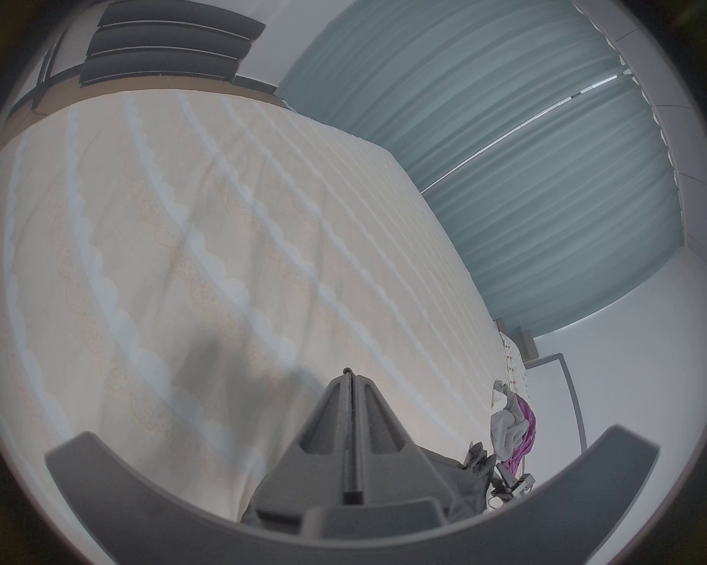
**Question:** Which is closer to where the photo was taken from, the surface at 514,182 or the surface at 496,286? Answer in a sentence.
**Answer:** The surface at 514,182 is closer to the camera.

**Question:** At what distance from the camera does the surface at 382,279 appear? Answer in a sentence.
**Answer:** The surface at 382,279 sits about 293 mm away.

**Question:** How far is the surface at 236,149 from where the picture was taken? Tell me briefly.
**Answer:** 187 mm, roughly.

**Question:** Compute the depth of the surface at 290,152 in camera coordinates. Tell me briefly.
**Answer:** 266 mm.

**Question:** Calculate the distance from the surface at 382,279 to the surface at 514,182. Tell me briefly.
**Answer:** Looks like 1482 mm.

